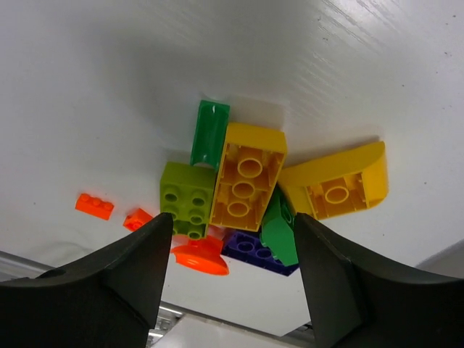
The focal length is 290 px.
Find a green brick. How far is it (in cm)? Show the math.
Position in the image: (185, 185)
Opposite edges: (160, 196), (211, 205)
Apparent size = √((211 - 160)² + (205 - 196)²) = 52 px
Real size ≈ 3.0 cm
Depth = focal length · real size / apparent size = 290 · 3.0 / 52 = 16.7 cm
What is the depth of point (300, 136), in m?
0.161
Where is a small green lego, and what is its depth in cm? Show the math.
Position in the image: (213, 114)
Opposite edges: (204, 162), (215, 103)
Apparent size = √((215 - 204)² + (162 - 103)²) = 60 px
Real size ≈ 3.2 cm
Depth = focal length · real size / apparent size = 290 · 3.2 / 60 = 15.5 cm
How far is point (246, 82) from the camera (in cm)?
14.2
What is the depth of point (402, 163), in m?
0.170
